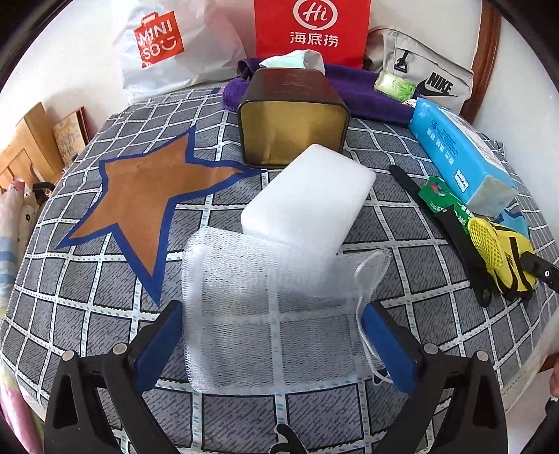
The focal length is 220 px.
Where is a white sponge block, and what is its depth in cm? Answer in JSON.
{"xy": [309, 207], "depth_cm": 10.7}
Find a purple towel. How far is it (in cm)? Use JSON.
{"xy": [354, 86], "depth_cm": 30.8}
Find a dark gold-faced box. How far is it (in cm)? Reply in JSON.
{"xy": [290, 109], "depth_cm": 12.7}
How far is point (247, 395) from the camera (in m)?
0.086
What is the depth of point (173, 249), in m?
0.127
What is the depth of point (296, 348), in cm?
10.0
